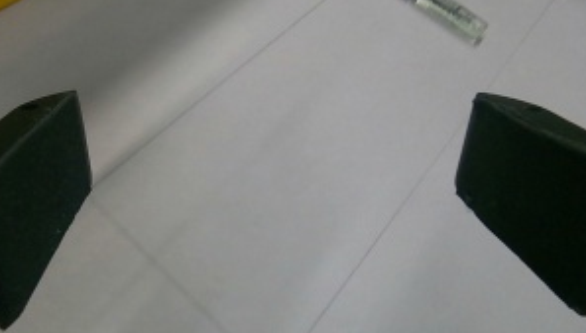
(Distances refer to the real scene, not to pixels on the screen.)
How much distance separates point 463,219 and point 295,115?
0.080 m

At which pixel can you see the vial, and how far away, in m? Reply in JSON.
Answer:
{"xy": [443, 8], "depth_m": 0.239}

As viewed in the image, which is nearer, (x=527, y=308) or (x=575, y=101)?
(x=527, y=308)

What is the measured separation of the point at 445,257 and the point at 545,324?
0.040m

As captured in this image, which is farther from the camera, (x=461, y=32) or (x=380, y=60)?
(x=461, y=32)

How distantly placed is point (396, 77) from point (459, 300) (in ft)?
0.336

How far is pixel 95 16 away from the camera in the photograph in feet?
0.632

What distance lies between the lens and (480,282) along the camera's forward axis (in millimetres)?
169

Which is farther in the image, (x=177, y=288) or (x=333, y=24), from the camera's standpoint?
(x=333, y=24)

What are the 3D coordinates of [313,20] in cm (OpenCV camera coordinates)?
(1.0, -7.4, 21.7)

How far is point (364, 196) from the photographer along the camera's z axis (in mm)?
176

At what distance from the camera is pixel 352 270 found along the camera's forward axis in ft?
0.526

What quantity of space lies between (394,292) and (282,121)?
3.17 inches

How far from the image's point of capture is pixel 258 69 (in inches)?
7.69

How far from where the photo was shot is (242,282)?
5.88 inches

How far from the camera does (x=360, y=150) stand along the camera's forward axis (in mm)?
186

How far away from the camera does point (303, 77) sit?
19.8 cm

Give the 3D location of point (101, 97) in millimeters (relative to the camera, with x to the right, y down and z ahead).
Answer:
(-82, -29, 173)
